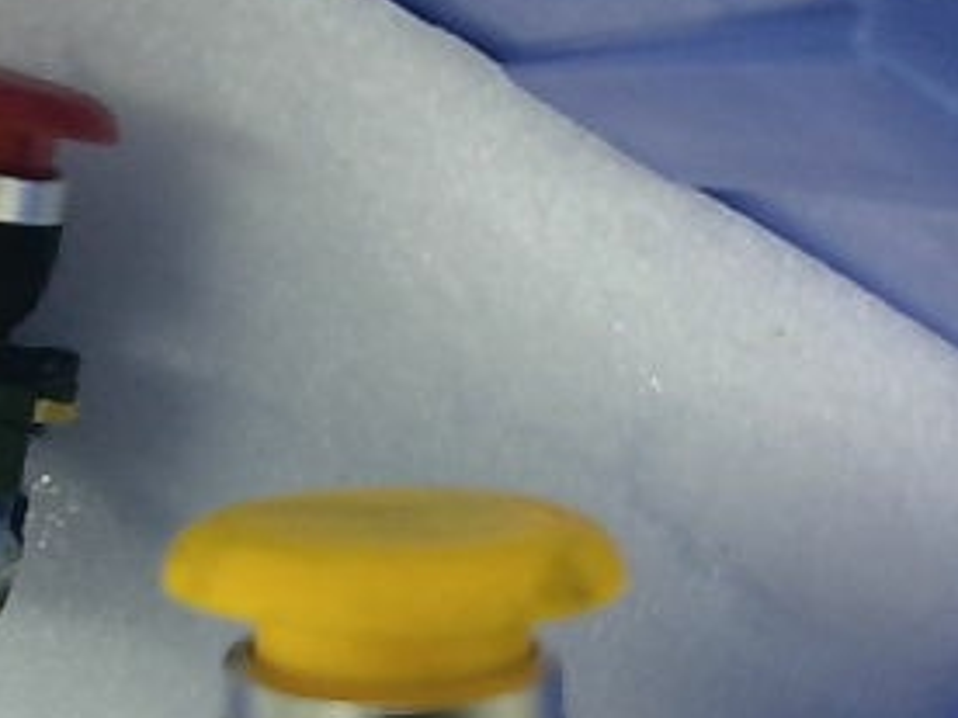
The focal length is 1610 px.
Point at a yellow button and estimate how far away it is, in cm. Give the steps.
Pixel: (380, 598)
Edges: (178, 598), (612, 598)
Size in pixels = 612 - 178 = 434 px
Physical size ≈ 3.5 cm
Depth = focal length × physical size / size in pixels = 1610 × 3.5 / 434 = 13.0 cm
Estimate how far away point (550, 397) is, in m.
0.24
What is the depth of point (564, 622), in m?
0.25
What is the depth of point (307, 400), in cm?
24.2
